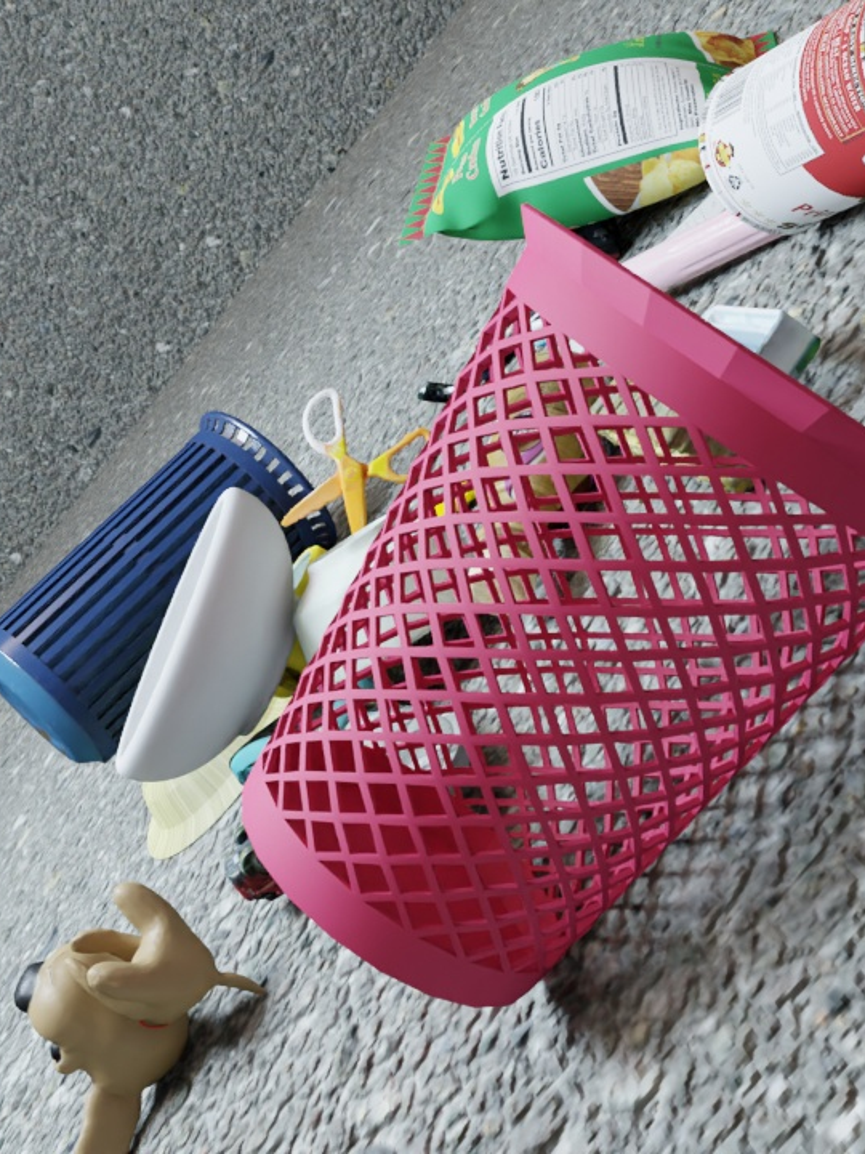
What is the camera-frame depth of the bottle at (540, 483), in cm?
76.4
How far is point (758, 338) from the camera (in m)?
0.651
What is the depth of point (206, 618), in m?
0.813
